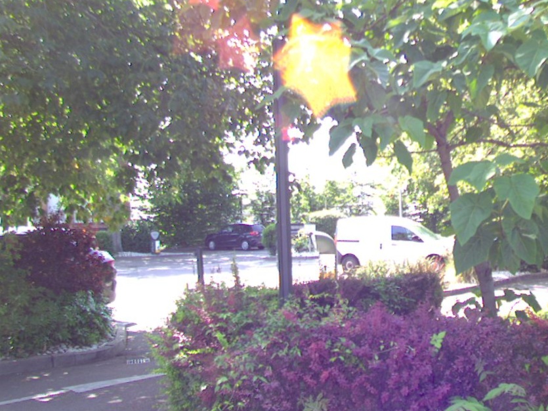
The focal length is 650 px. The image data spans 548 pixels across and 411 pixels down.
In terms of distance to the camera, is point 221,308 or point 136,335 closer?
point 136,335

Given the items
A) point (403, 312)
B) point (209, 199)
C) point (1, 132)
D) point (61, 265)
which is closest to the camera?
point (403, 312)

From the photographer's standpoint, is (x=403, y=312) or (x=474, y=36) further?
(x=403, y=312)

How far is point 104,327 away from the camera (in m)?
10.0

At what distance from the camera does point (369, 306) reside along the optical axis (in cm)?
705

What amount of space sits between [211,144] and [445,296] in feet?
11.7

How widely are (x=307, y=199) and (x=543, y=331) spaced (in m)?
36.3

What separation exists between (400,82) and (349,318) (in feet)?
11.8

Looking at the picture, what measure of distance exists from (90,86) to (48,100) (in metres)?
2.22

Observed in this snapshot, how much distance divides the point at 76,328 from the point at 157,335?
208 centimetres

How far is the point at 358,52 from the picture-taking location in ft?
11.9

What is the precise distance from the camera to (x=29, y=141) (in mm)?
9924

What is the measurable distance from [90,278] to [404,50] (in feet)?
26.7

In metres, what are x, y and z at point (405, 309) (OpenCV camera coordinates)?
(1.52, 1.17, 7.42)

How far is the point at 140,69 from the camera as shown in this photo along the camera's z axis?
22.2ft

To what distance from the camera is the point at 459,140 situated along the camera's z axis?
5.47 metres

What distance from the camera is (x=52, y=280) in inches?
396

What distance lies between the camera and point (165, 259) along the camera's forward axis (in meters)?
35.7

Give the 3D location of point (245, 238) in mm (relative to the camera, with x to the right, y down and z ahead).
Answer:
(-1576, 1874, 38402)

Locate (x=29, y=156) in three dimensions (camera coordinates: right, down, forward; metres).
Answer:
(-3.56, -0.70, 10.06)

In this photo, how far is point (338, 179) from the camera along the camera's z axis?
43.6 m

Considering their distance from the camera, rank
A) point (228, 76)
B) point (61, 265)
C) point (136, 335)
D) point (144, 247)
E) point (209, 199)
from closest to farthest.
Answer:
point (228, 76), point (61, 265), point (136, 335), point (144, 247), point (209, 199)

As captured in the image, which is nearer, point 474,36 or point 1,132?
point 474,36
